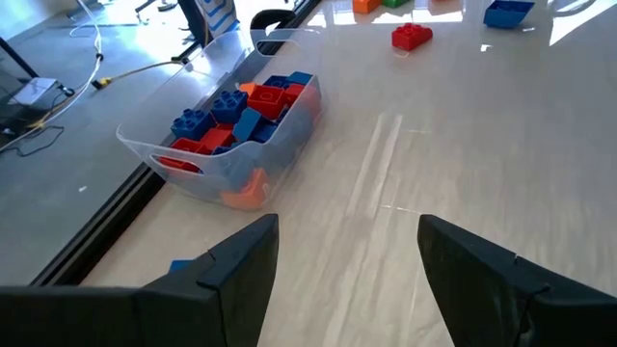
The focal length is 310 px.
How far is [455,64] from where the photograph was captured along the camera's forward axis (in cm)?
37.9

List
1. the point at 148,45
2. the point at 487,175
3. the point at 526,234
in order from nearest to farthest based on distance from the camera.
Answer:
the point at 526,234, the point at 487,175, the point at 148,45

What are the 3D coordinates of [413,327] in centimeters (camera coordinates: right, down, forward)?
(6.6, 9.8, 20.1)

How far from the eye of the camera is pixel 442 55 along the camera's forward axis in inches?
15.64

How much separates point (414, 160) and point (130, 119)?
26.7cm

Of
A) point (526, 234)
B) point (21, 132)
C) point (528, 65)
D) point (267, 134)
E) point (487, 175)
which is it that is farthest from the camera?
point (21, 132)

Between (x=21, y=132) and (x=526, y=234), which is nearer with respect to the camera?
(x=526, y=234)

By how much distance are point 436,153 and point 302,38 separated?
0.205 meters

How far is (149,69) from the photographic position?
2551 mm

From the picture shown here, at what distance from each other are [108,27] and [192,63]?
13.567ft

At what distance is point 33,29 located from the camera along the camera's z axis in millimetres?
3751

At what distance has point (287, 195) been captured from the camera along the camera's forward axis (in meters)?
0.296

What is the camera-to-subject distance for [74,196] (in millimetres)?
1693

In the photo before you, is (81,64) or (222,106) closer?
(222,106)

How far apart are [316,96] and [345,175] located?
0.104 m

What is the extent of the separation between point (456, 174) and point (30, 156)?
2.653 metres

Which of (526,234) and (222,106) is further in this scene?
(222,106)

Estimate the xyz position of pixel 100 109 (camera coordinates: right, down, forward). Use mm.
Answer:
(-1552, -494, 2277)

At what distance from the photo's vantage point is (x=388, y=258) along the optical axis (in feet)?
0.770

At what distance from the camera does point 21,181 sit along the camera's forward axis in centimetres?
187.4

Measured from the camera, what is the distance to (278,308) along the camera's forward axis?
226mm

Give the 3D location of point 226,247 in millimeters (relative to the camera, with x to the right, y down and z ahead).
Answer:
(-22, 18, 79)

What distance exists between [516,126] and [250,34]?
12.07 inches
